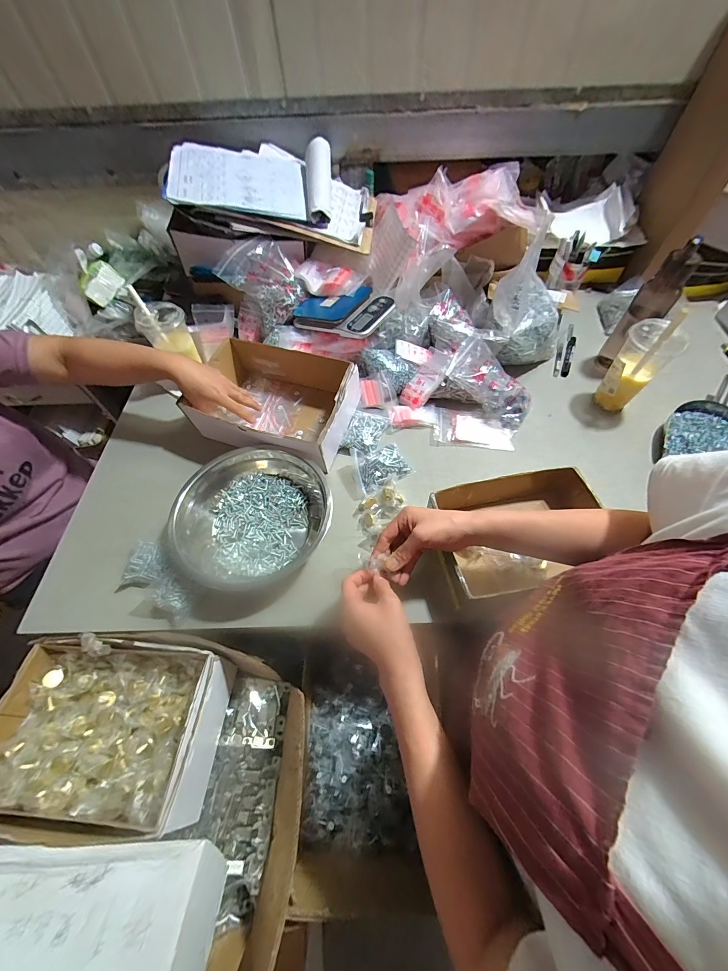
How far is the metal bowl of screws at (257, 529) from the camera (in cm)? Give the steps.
Opposite edges: (167, 521), (331, 521)
Actual size ≈ 27.5 cm
Size in pixels = 331 - 167 = 164 px
Focal length ≈ 340 px
Depth = focal length · actual size / size in pixels = 340 · 27.5 / 164 = 57.0 cm
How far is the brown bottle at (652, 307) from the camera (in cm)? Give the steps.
Opposite edges: (701, 239), (600, 366)
Actual size ≈ 33.5 cm
Size in pixels = √((701 - 600)² + (366 - 239)²) = 162 px
Depth = focal length · actual size / size in pixels = 340 · 33.5 / 162 = 70.3 cm
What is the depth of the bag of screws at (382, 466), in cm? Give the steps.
Opposite edges: (358, 483), (407, 462)
Actual size ≈ 10.1 cm
Size in pixels = √((407 - 358)² + (483 - 462)²) = 53 px
Depth = focal length · actual size / size in pixels = 340 · 10.1 / 53 = 64.8 cm
